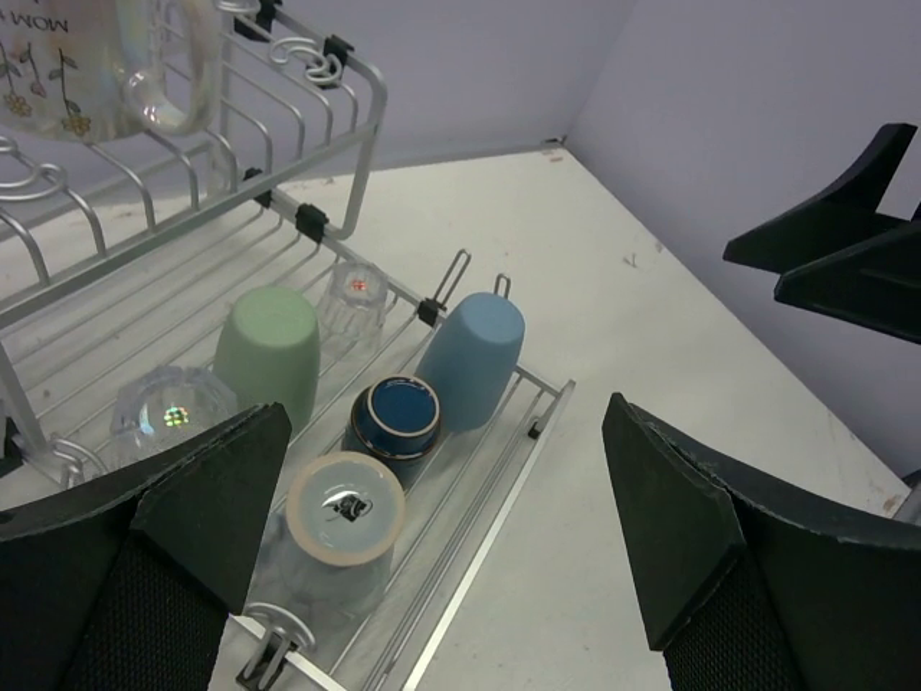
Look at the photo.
If this photo were flipped left to right, would the green tumbler at 266,359 appear to the right or left of the light blue tumbler at 468,363?
Right.
To get rid of the green tumbler at 266,359 with a single half-width crop, which side should I cut away, right or left?
Left.
